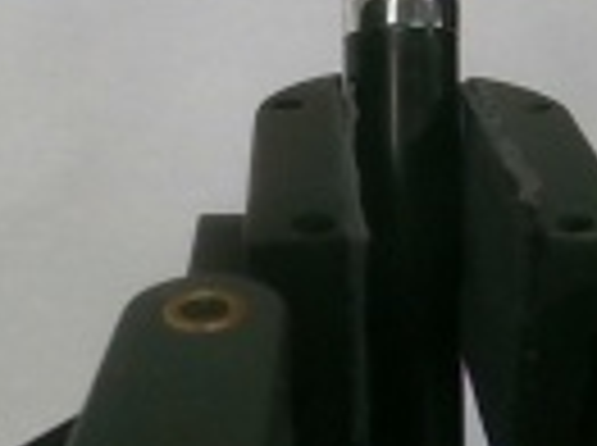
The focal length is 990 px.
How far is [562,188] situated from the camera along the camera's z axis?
8.7 cm

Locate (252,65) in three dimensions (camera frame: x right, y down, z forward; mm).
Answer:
(-11, -38, 244)

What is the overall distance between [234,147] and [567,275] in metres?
0.156

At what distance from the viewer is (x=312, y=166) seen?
0.093 metres

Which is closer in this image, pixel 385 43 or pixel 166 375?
pixel 166 375

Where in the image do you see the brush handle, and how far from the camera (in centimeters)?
(403,375), 9.6 centimeters

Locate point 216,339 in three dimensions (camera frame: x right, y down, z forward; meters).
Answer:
(-0.006, 0.009, 0.075)

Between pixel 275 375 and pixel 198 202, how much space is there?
15.3 centimetres

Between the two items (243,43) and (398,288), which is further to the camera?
(243,43)

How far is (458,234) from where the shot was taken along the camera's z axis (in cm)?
9.9

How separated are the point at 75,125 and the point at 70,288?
4.2 cm

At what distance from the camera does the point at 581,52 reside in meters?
0.261

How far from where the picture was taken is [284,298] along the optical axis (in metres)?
0.084

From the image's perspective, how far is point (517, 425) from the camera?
0.281 feet

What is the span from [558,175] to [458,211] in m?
0.013

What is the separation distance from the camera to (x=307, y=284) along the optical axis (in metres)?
0.083

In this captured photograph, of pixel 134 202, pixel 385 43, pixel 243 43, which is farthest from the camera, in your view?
pixel 243 43

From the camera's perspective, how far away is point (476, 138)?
0.316 feet
